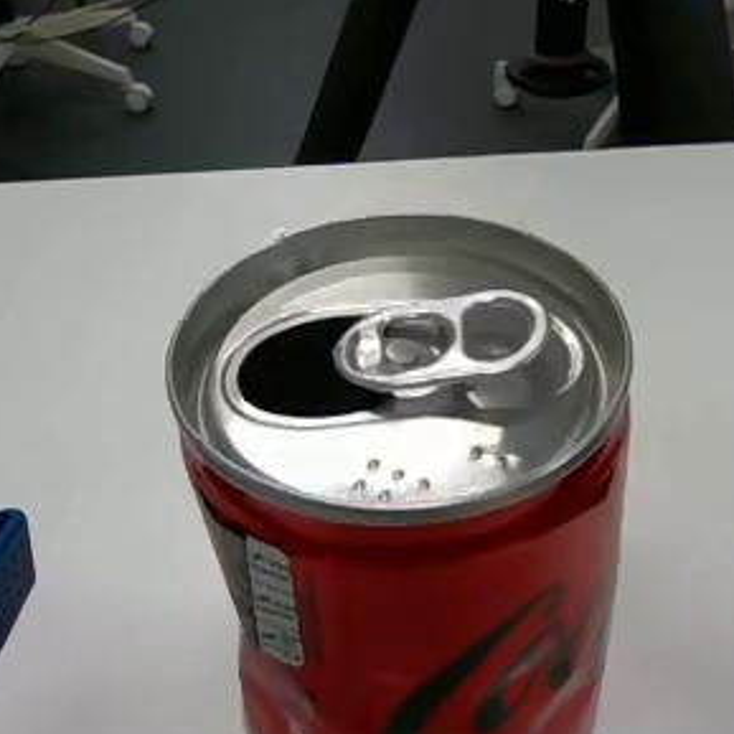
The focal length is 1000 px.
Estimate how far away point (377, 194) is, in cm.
34.3
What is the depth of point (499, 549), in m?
0.10
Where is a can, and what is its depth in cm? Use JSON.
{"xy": [412, 496], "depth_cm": 9.5}
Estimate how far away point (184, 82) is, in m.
2.48
